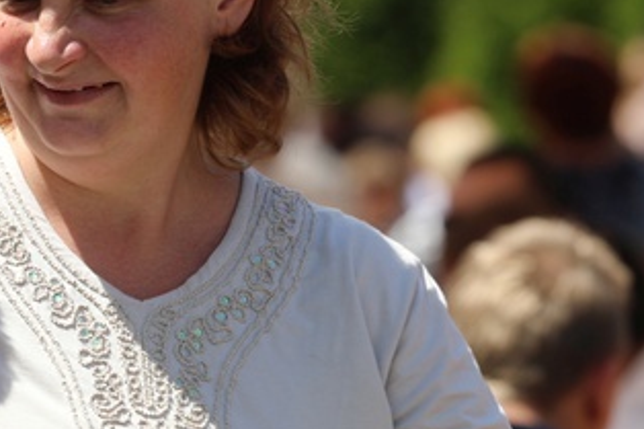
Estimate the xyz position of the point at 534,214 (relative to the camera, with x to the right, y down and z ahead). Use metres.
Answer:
(0.51, 0.00, 10.27)

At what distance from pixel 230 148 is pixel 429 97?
67.8 ft

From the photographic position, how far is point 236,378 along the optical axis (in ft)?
15.3

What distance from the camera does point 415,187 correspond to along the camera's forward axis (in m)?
21.4

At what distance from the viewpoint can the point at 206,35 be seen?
4.84m

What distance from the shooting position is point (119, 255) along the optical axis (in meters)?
4.81

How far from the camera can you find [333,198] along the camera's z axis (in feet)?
54.2

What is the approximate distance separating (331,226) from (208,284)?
0.82ft

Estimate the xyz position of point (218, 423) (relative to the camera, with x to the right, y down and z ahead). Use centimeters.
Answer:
(-11, 22, 459)

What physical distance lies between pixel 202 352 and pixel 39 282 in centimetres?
19

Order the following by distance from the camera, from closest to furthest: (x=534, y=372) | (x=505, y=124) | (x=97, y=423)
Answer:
1. (x=97, y=423)
2. (x=534, y=372)
3. (x=505, y=124)

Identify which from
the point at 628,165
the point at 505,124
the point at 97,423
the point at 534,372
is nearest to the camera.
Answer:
the point at 97,423

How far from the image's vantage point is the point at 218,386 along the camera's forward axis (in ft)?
15.2

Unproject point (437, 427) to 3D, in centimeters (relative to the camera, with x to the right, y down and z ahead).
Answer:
(13, 24, 479)

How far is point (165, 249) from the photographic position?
4.89 metres

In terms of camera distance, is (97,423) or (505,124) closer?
(97,423)

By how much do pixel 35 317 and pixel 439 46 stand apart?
113 ft

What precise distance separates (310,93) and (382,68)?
33.8m

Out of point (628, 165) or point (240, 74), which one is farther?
point (628, 165)

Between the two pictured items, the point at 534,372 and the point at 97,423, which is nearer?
the point at 97,423

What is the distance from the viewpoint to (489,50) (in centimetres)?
3674

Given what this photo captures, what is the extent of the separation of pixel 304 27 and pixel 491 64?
31.4 metres

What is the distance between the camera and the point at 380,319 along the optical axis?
4.85 m
